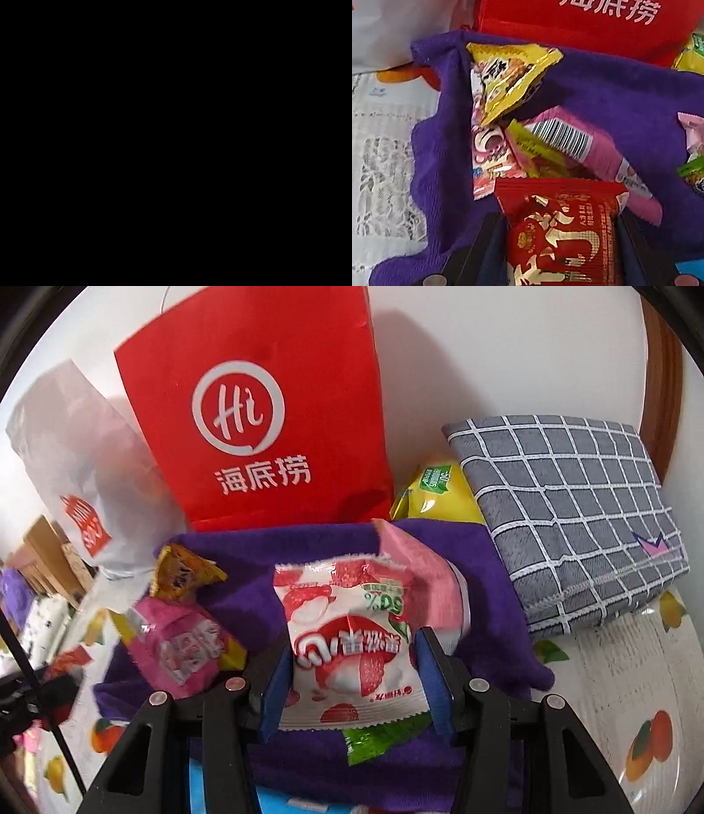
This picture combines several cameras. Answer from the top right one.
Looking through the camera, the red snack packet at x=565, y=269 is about 4 inches away.
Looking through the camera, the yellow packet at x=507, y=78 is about 8 inches away.
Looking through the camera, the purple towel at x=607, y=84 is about 12 inches away.
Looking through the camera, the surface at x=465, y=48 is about 10 inches away.
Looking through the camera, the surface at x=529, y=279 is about 4 inches away.
